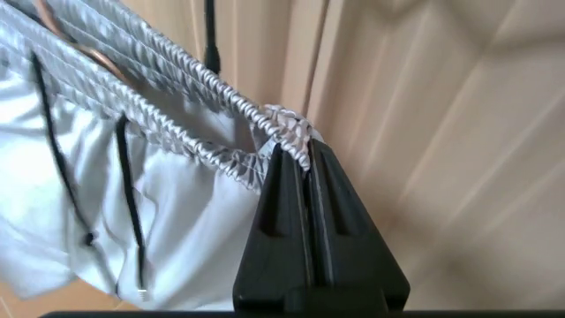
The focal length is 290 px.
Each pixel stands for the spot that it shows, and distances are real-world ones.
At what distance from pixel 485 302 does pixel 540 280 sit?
0.518 feet

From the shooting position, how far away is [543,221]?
1.617 feet

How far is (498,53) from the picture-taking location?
0.39 m

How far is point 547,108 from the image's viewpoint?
39.7cm

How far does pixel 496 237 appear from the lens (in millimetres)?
562

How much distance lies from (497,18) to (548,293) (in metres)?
0.56

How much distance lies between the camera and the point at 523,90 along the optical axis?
15.77 inches

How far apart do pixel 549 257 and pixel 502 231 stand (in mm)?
85

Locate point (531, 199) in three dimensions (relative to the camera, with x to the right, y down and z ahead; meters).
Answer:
(0.429, 0.067, 0.482)

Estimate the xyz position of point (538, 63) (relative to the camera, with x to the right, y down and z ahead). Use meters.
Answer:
(0.342, -0.128, 0.375)

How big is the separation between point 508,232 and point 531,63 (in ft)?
1.08

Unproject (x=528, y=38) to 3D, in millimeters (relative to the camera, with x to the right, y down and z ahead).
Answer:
(321, -157, 366)

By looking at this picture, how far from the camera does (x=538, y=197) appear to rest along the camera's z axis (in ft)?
1.56

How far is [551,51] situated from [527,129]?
4.55 inches

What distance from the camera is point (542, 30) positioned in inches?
13.97

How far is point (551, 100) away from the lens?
0.39 meters

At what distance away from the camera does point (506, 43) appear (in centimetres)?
38.0
